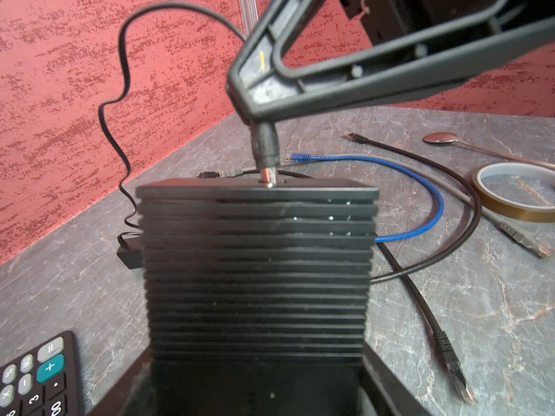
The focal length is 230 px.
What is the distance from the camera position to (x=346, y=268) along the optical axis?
0.234 feet

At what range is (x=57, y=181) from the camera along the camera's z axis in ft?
1.331

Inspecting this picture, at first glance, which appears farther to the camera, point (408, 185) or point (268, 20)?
point (408, 185)

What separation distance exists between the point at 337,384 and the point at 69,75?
560mm

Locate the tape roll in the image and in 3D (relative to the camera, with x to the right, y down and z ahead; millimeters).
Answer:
[529, 212], at (268, 4, 279)

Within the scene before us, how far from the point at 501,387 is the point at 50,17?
2.241 ft

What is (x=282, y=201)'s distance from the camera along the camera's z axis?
0.068 m

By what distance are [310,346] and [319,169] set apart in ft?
1.178

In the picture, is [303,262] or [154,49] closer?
[303,262]

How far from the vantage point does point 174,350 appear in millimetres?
71

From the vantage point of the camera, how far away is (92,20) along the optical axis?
383mm

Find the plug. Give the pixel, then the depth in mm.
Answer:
(264, 147), 70 mm

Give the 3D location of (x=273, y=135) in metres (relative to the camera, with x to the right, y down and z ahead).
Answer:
(-0.001, -0.020, 0.071)

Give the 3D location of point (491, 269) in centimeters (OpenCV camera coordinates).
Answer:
(20.7, 5.6, 25.2)

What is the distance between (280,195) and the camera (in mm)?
66

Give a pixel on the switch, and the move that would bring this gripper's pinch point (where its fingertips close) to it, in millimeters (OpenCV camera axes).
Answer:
[257,266], offset (4, -34, -25)

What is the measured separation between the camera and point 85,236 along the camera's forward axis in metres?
0.374

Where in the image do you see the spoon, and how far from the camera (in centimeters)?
[439,137], 41.1 centimeters

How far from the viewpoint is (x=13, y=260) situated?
1.173 ft

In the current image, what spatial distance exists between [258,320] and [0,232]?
1.831 ft

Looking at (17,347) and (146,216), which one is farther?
(17,347)
